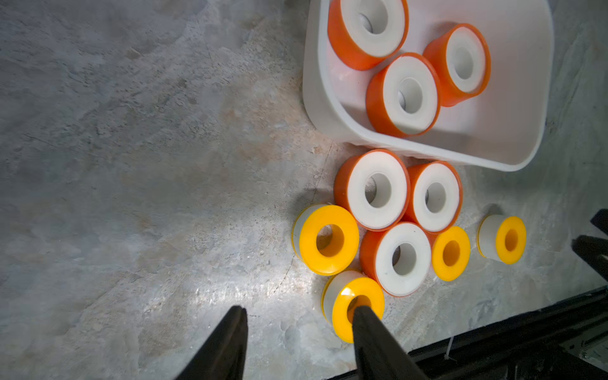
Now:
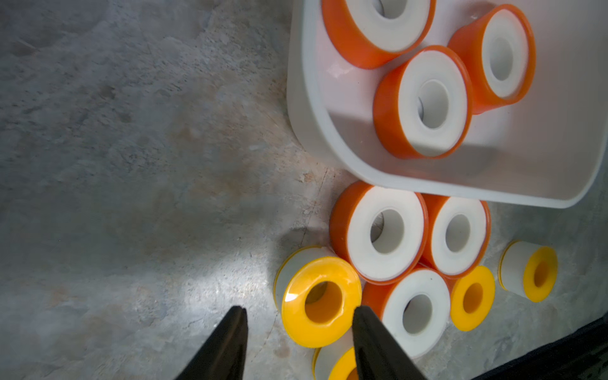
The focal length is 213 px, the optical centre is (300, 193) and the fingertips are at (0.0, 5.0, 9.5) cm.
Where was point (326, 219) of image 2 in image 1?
[331, 183]
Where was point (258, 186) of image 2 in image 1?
[281, 154]
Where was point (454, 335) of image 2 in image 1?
[439, 292]
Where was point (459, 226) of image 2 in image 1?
[437, 194]
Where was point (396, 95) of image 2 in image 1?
[382, 88]
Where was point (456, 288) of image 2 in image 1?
[436, 242]
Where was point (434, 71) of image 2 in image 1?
[410, 71]
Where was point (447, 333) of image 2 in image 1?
[433, 289]
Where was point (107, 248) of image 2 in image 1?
[177, 191]
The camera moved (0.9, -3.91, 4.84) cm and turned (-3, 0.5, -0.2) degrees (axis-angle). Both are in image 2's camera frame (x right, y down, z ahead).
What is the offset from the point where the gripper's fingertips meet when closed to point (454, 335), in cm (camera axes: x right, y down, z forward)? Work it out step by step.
Match in image 1: (439, 292)
Lens distortion: small
Without the rotation = (439, 292) rotated by (3, -0.5, 0.2) degrees = (433, 279)
Shift in y = 279 − 335 = -56 px
Pixels from centre = 279 − 193 = 86 px
Depth = (focal length × move down − pixels from centre × move ahead) ÷ shift = (213 × (-3.91) − 86 × 4.84) ÷ (-56) = (-832.83 − 416.24) ÷ (-56) = -1249.07 ÷ (-56) = 22.3 cm
Right of the camera ≈ 16.2 cm
Down from the camera ≈ 14.0 cm
From the fingertips = (right, down, depth) − fingertips = (16.2, 14.0, 22.3) − (0.0, 5.0, 9.5) = (16.2, 9.0, 12.8) cm
If I closed now, would that point be between the fingertips? no
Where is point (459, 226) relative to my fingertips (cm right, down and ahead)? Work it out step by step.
Match in image 1: (437, 194)
Lens distortion: small
Without the rotation = (437, 194) rotated by (3, -0.5, 0.2) degrees = (435, 183)
Shift in y = 183 − 226 = -43 px
Pixels from centre = 183 − 193 = -10 px
Depth = (focal length × move down − pixels from centre × move ahead) ÷ shift = (213 × (-3.91) − (-10) × 4.84) ÷ (-43) = (-832.83 − (-48.4)) ÷ (-43) = -784.43 ÷ (-43) = 18.2 cm
Right of the camera = (x − centre x) × depth ÷ focal length = (459 − 300) × 18.2 ÷ 213 = 13.6 cm
Down from the camera = (y − centre y) × depth ÷ focal length = (226 − 193) × 18.2 ÷ 213 = 2.8 cm
From the fingertips = (right, down, depth) − fingertips = (13.6, 2.8, 18.2) − (0.0, 5.0, 9.5) = (13.6, -2.2, 8.7) cm
If I closed now, would that point be between the fingertips? no
